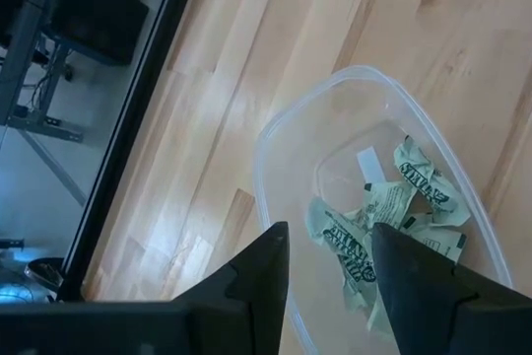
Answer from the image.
**Question:** What is the remaining forward travel for the fingers to reach the small bin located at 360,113? Tell me briefly.
**Answer:** 0.109 metres or so.

**Question:** Which way should I jog the tool to line it up with the green-and-white packet located at 451,213, left or right? Tell me briefly.
**Answer:** My answer: right.

**Question:** What's the planar correction from the current tool axis to the small bin? Tell me briefly.
**Answer:** Jog 0.026 metres right and 0.026 metres up.

**Question:** How much more must the gripper move forward for its fingers to be level with the green-and-white packet located at 451,213? Tell me briefly.
**Answer:** Approx. 0.037 metres.

